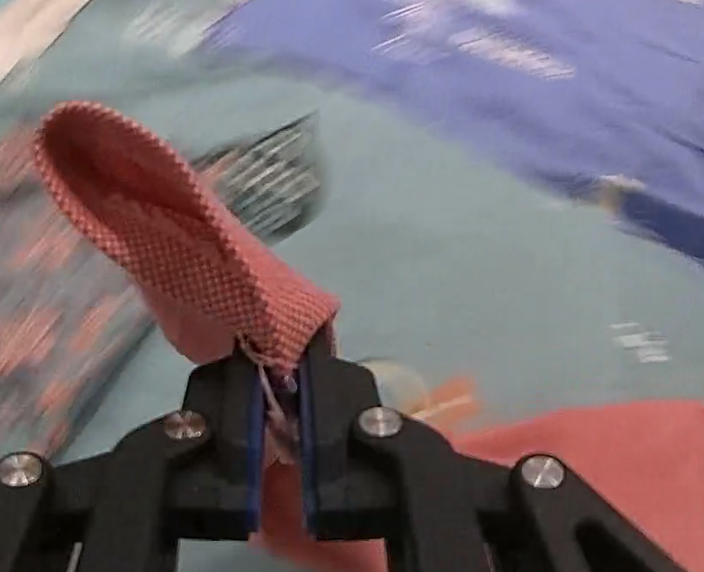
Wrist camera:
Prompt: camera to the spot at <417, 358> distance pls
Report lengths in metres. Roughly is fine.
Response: Around 0.33 m

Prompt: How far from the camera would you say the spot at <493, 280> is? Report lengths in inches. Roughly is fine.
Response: Around 15 in

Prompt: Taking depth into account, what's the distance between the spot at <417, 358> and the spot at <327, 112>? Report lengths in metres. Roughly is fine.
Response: Around 0.28 m

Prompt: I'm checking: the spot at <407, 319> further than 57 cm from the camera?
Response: No

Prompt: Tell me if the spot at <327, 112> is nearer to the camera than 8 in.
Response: No

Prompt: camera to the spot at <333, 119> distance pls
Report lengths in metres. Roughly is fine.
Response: Around 0.49 m

